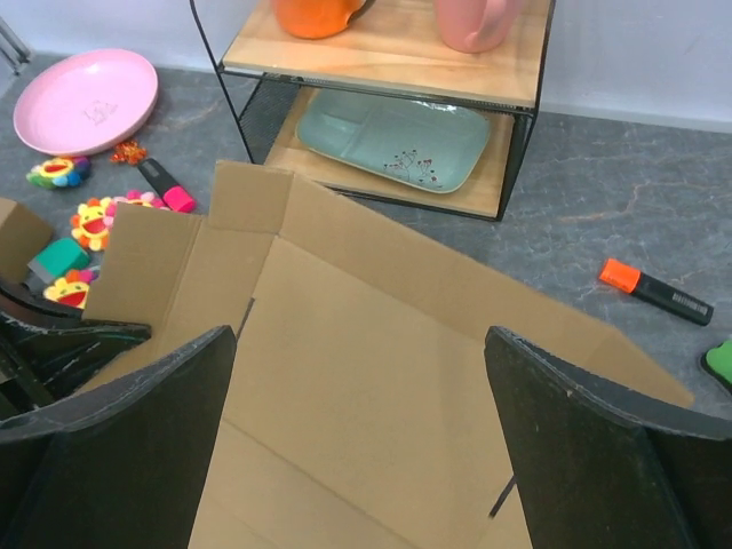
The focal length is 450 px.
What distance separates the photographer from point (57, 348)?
0.991 feet

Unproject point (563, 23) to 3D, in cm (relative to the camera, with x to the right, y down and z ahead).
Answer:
(22.6, -28.6, 50.3)

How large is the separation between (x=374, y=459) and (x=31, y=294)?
27.1 cm

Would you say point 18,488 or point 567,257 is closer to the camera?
point 18,488

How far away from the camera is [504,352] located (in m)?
0.130

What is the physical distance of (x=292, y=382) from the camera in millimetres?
359

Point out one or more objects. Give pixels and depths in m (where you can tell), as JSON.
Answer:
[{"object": "paper box", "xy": [378, 343]}, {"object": "orange marker", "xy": [654, 292], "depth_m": 0.437}]

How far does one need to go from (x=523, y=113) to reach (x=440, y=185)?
140mm

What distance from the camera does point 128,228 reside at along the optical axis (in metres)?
0.308

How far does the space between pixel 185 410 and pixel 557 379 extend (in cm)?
8.8

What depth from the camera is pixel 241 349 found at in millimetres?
371

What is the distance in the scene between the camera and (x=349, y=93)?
1.840ft

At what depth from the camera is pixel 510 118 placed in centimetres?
54.8

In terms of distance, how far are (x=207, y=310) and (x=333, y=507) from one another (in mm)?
187

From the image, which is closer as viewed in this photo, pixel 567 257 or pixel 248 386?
pixel 248 386

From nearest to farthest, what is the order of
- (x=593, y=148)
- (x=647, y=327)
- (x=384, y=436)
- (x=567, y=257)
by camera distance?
(x=384, y=436), (x=647, y=327), (x=567, y=257), (x=593, y=148)

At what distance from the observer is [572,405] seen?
88 mm

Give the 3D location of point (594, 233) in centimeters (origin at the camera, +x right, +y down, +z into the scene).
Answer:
(25.2, -4.6, 48.8)
